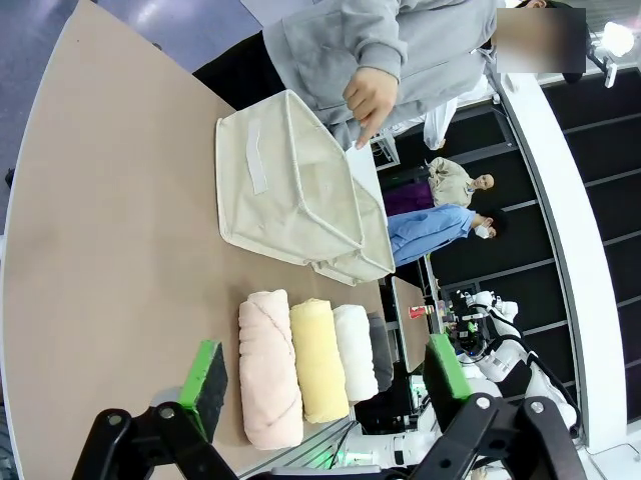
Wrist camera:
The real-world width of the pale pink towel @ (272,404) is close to 7.4 cm.
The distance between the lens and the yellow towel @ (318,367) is 58.5 cm.
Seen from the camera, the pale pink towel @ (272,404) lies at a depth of 42.4 cm.
